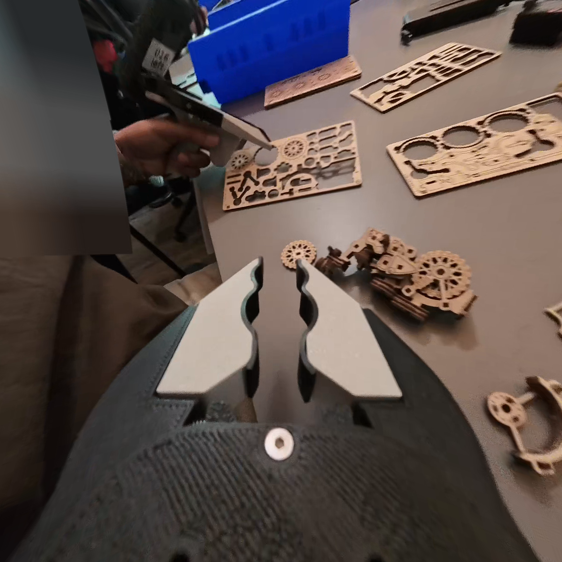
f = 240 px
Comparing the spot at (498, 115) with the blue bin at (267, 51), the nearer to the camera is the spot at (498, 115).
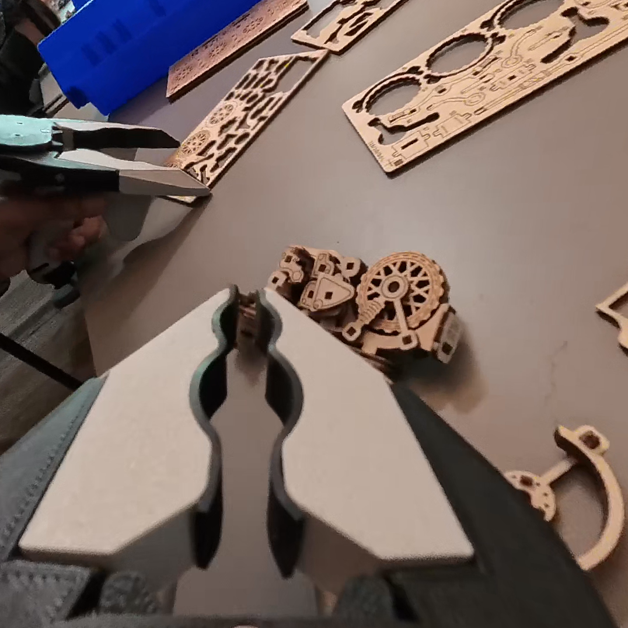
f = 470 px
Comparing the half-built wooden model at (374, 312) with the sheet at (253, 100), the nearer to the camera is the half-built wooden model.
